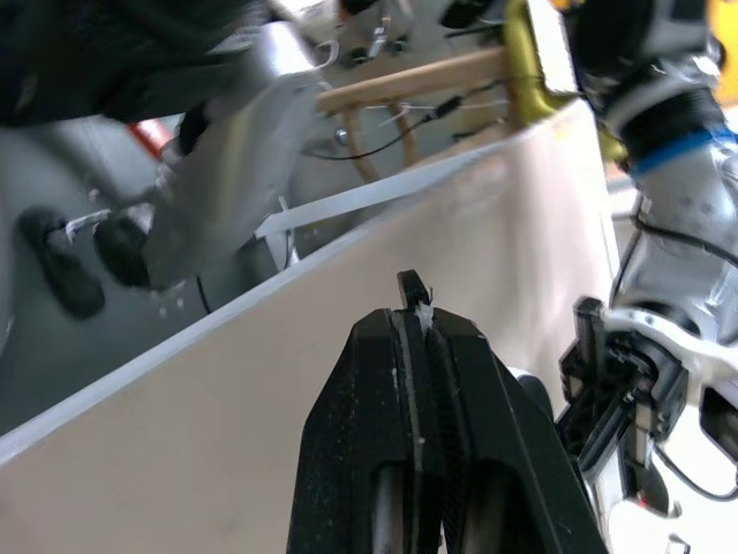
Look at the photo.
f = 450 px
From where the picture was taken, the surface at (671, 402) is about 0.220 meters away.
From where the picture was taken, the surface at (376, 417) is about 0.061 meters away.
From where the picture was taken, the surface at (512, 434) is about 0.059 meters away.
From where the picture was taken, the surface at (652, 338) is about 0.233 meters away.
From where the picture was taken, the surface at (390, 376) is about 0.067 meters away.
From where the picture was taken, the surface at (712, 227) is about 0.248 meters away.
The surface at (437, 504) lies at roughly 0.059 meters from the camera.
